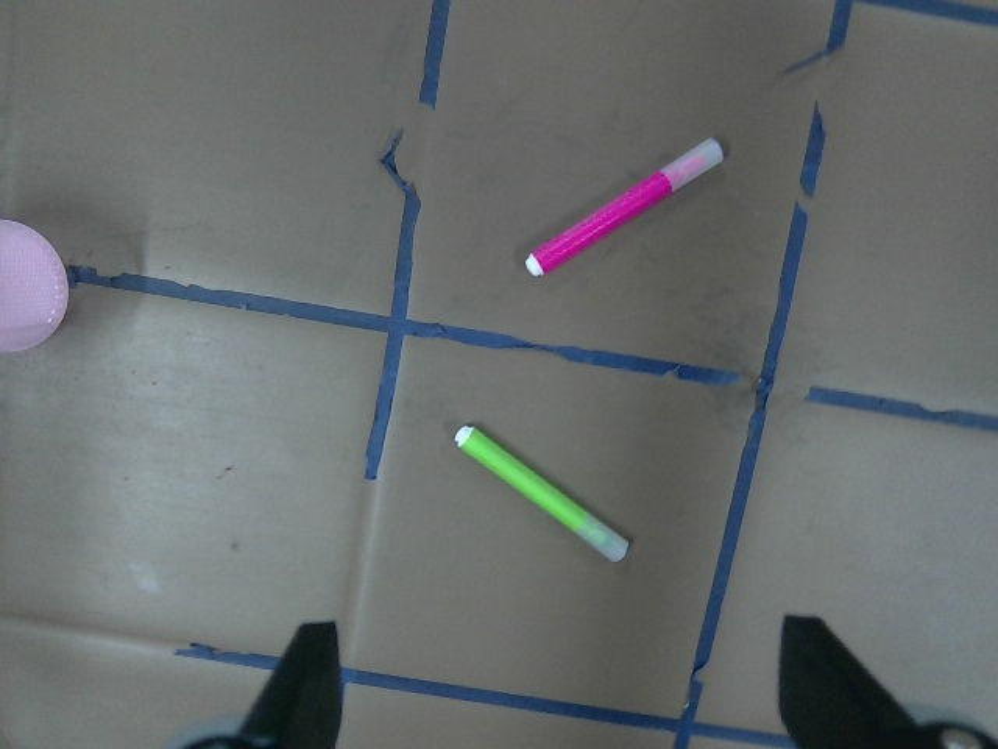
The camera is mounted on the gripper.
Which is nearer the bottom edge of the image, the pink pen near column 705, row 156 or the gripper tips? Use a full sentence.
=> The gripper tips are closer to the bottom edge than the pink pen near column 705, row 156.
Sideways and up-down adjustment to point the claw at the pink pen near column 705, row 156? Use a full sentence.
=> Depth aside, aligning with the pink pen needs a move of 4 inches to the right and 6 inches up.
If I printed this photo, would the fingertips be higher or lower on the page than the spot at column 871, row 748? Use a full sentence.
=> The fingertips are higher in the photo.
